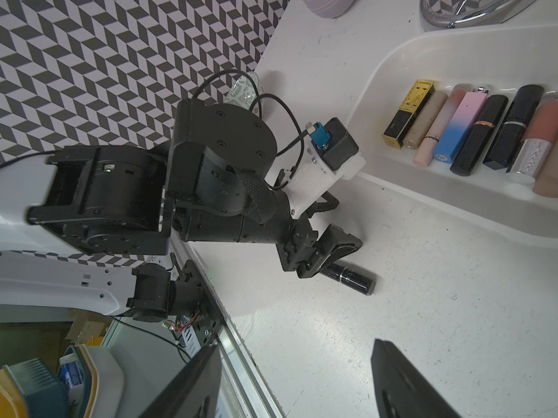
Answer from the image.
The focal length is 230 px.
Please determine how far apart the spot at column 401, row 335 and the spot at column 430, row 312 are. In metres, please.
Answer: Roughly 0.039m.
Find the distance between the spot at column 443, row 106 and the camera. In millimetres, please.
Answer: Roughly 280mm.
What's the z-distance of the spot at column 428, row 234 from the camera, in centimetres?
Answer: Roughly 25.9cm.
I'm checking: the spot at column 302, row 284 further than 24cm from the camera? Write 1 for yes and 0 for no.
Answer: 1
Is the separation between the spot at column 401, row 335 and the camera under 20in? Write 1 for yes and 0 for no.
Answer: 1
